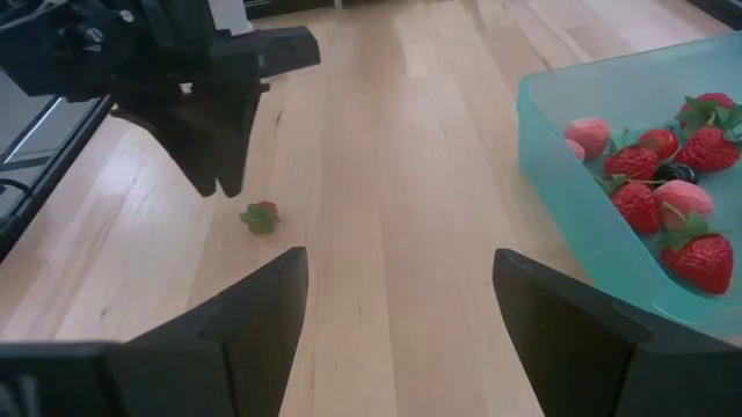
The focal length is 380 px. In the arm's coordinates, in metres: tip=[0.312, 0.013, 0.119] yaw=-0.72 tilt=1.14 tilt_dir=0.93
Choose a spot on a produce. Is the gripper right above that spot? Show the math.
Produce: pixel (648, 172)
Going straight down, the gripper lands at: (428, 408)
Gap right in the image ~ 0.166 m
Gap up in the image ~ 0.135 m
Image right, in the arm's axes = (cos(yaw), sin(yaw)) = (cos(-0.72), sin(-0.72)) = (0.752, -0.659)
Image up, in the arm's axes = (-sin(yaw), cos(yaw)) = (0.659, 0.752)
Move = gap right * image right + gap up * image up = 0.166 * (0.752, -0.659) + 0.135 * (0.659, 0.752) = (0.214, -0.008) m
Goal = tip + move = (0.312, 0.013) + (0.214, -0.008) = (0.526, 0.005) m
Length of the move = sqrt(0.214**2 + (-0.008)**2) = 0.214 m
Lined up (within 0.02 m)? 0.214 >= 0.02, so no
